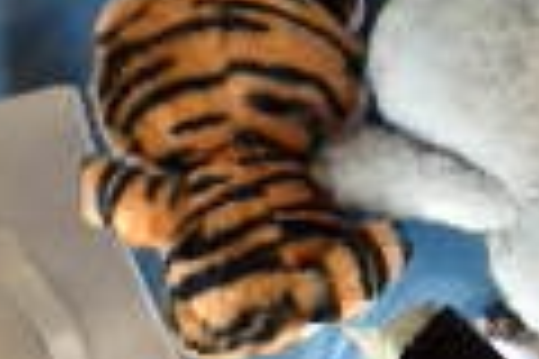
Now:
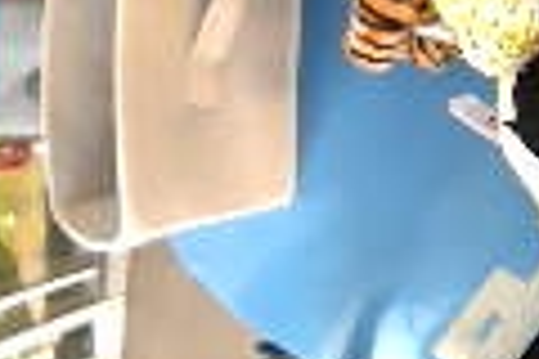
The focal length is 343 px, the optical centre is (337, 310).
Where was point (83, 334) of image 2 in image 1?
out of view
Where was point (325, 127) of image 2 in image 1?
hidden
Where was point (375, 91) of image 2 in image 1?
hidden
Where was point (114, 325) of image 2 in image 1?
out of view
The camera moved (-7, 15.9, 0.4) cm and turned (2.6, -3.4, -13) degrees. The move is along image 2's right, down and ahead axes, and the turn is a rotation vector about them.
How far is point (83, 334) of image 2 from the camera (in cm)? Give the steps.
Match in image 1: out of view, so can't triangulate
Depth ≈ 277.9 cm
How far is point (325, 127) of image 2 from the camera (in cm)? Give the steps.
Match in image 1: hidden, so can't triangulate
Depth ≈ 26.3 cm
